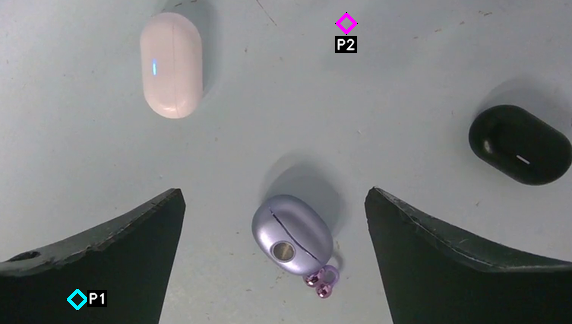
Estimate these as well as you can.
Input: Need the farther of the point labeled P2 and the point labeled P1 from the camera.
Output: The point labeled P2.
